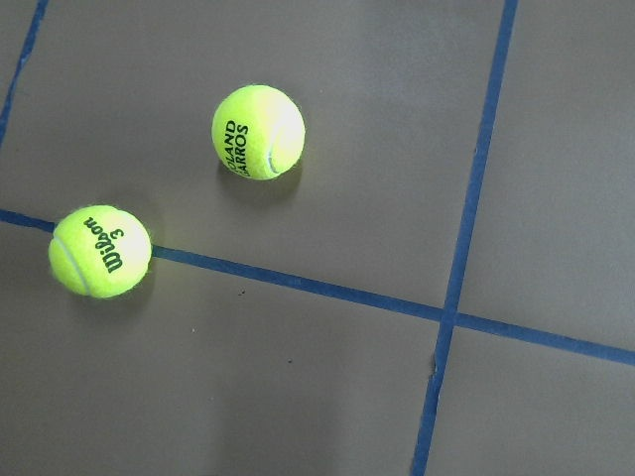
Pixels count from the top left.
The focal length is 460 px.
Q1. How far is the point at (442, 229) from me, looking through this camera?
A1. 35.4cm

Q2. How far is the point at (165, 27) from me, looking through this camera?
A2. 39.5cm

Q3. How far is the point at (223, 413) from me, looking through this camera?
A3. 35.1cm

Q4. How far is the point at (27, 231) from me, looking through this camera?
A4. 38.3cm

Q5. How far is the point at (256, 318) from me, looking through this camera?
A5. 35.8cm

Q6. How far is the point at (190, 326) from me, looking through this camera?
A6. 36.1cm

